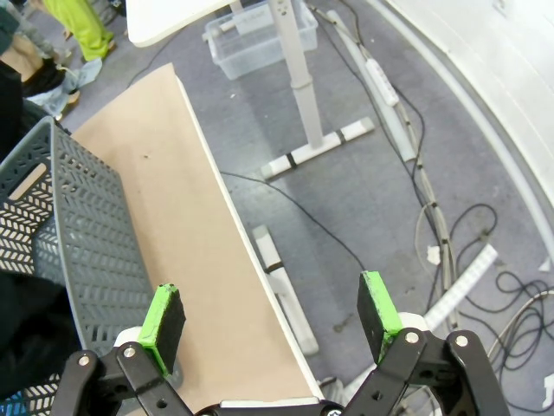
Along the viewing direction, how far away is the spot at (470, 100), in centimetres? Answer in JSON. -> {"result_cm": 115.1}
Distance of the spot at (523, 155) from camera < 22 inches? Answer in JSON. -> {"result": false}
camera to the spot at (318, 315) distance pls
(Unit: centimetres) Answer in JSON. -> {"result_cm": 110.7}
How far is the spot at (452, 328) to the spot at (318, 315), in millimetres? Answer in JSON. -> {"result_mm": 505}
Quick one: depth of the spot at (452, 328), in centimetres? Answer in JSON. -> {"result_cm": 97.3}
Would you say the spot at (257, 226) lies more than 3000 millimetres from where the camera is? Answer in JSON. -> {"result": false}
